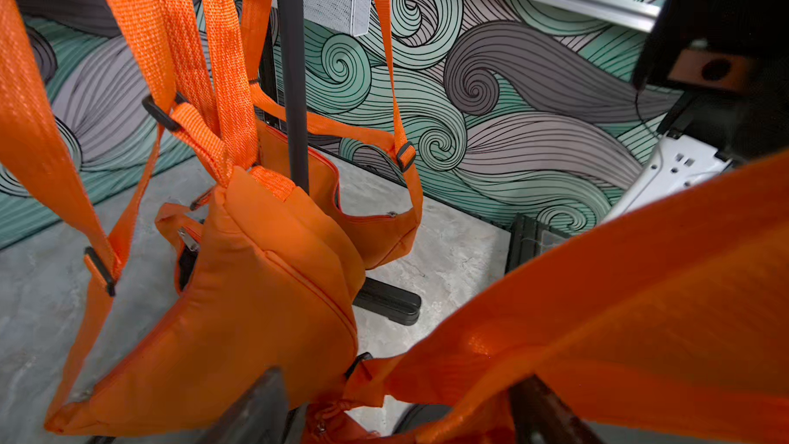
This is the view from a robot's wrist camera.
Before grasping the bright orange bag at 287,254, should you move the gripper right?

No

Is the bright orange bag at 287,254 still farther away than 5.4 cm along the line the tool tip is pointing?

Yes

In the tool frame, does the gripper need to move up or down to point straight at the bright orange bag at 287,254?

Down

